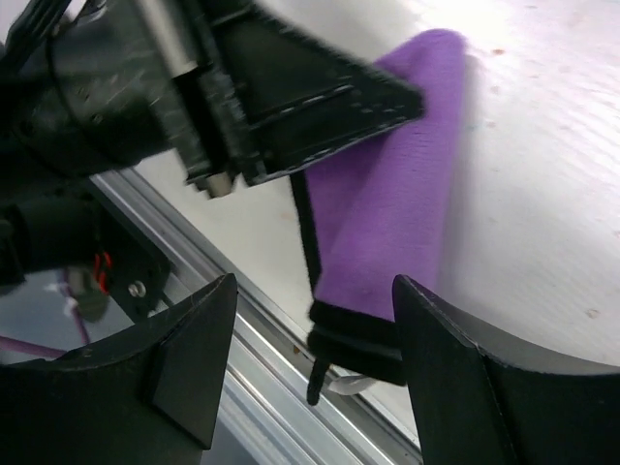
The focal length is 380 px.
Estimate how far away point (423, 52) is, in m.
0.161
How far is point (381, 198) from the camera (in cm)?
16.7
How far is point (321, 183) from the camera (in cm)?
20.2
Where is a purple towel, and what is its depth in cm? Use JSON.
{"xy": [373, 202], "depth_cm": 16.8}
